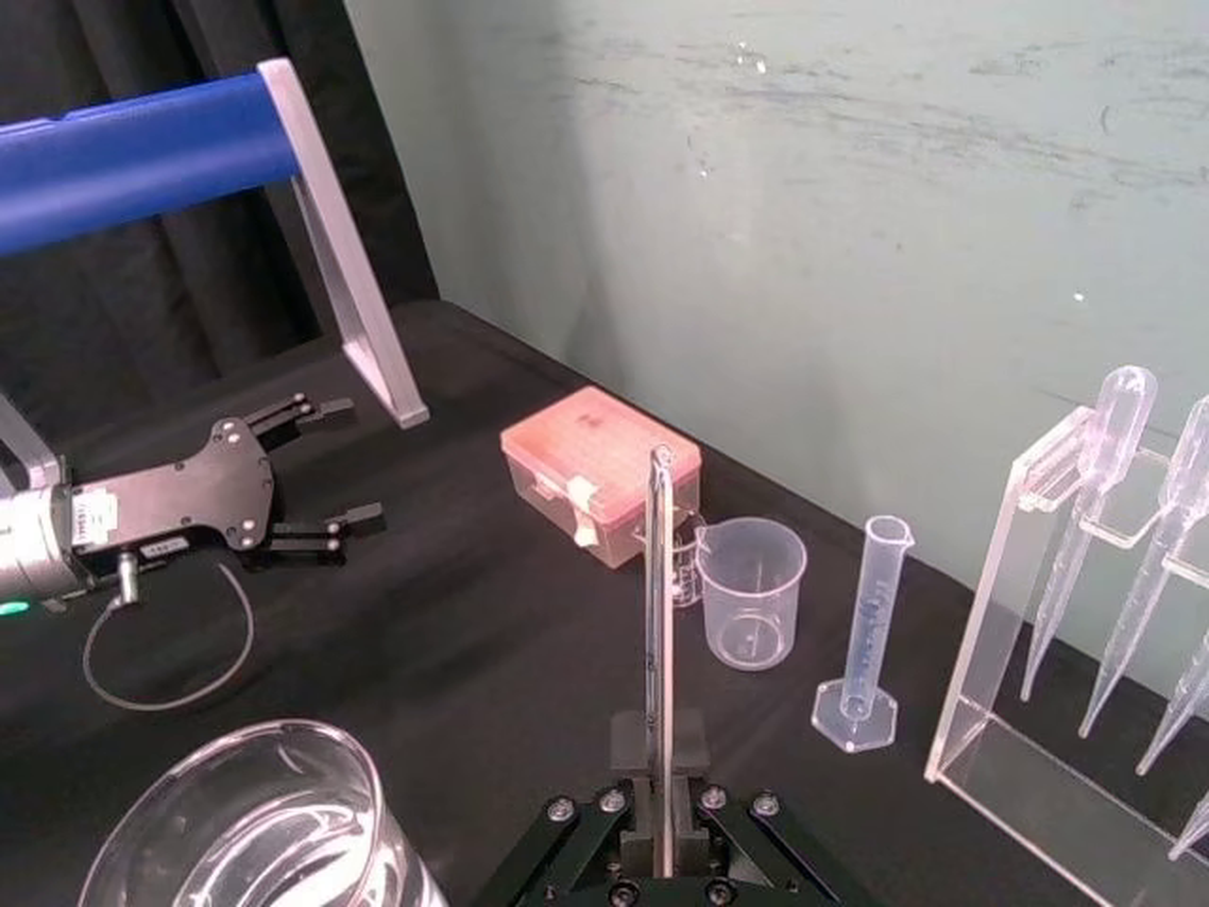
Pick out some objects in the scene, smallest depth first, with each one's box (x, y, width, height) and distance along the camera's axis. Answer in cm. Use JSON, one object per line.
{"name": "plastic transfer pipette", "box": [1020, 367, 136, 334], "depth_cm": 21.0}
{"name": "clear plastic beaker", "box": [77, 720, 369, 187], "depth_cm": 27.7}
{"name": "clear acrylic rack", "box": [926, 408, 283, 499], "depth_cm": 30.8}
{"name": "plastic graduated cylinder", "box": [812, 516, 102, 238], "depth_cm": 36.9}
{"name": "clear plastic beaker", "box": [697, 518, 110, 153], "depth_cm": 41.5}
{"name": "pink plastic box", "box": [501, 387, 200, 182], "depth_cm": 48.4}

